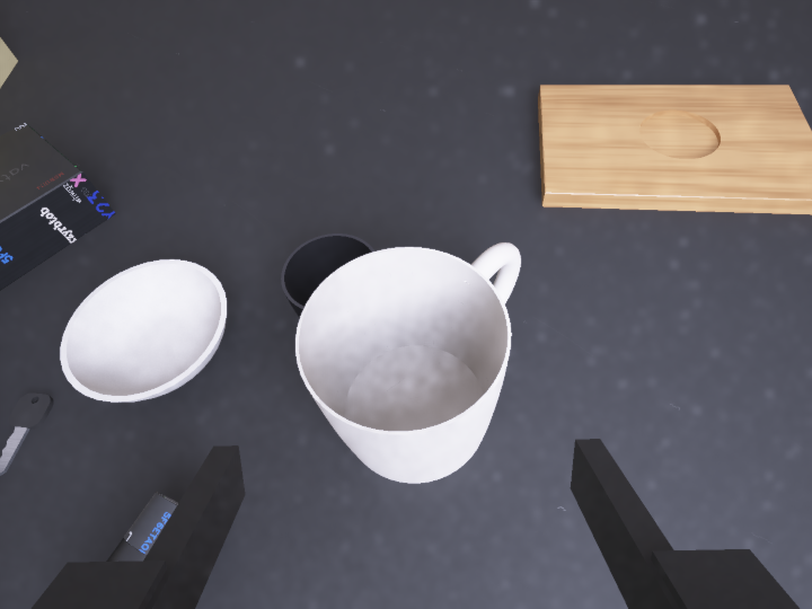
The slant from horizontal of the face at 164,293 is 49°.
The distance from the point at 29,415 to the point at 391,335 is 19 cm.
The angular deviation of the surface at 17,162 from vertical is 90°.
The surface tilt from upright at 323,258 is 4°.
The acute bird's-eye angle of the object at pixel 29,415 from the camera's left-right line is 83°.
